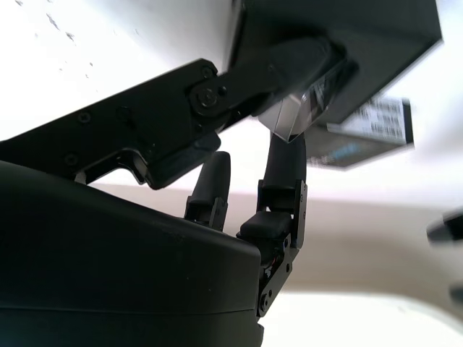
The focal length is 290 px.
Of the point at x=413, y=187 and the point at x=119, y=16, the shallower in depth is the point at x=119, y=16.
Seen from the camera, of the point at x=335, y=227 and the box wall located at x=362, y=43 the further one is the point at x=335, y=227.
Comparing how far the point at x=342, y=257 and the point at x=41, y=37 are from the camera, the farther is the point at x=342, y=257.
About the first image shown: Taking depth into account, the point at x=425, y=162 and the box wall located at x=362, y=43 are 14 inches apart.
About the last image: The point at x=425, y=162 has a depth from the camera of 16 inches.
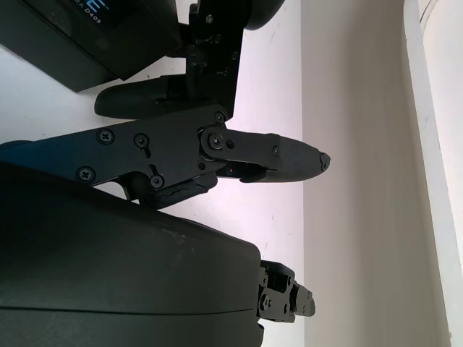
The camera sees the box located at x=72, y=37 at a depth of 5 inches.
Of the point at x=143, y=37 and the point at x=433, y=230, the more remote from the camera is the point at x=433, y=230.
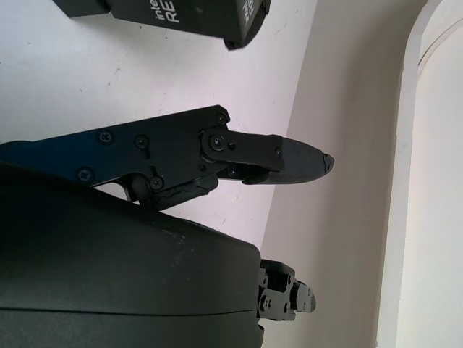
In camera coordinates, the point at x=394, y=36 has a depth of 28 inches.
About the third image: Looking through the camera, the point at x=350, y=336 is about 23 inches away.
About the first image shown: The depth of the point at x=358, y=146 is 10 inches.
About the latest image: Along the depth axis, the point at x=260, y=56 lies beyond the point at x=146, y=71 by 7 inches.
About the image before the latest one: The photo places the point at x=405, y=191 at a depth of 24 inches.
